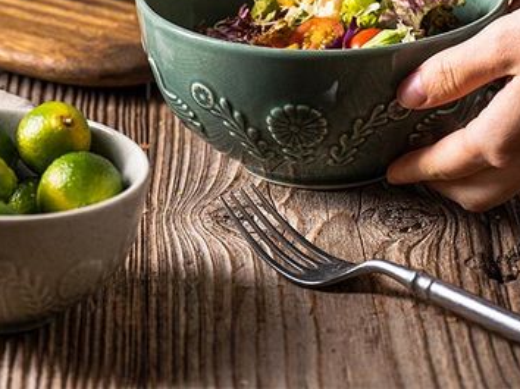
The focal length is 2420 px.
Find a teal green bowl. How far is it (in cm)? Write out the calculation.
Location: (300, 85)
Opposite edges: (144, 35), (482, 94)
Span in the image = sqrt((482 - 144)^2 + (94 - 35)^2) = 343 px
Actual span: about 13.8 cm
Depth = focal length * actual span / span in the image = 2420 * 13.8 / 343 = 97.4 cm
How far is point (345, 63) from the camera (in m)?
0.950
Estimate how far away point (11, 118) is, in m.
0.963
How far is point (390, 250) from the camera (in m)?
0.959
